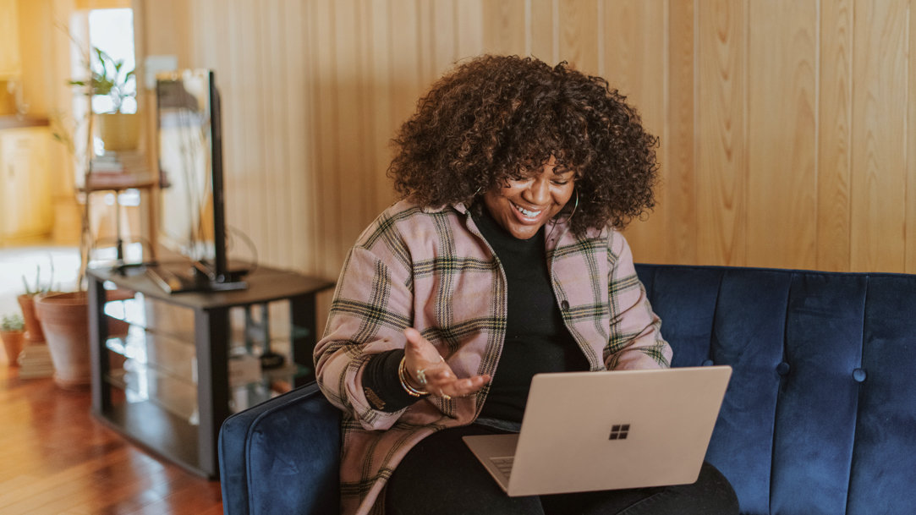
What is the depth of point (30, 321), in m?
3.764
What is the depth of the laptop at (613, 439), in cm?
121.2
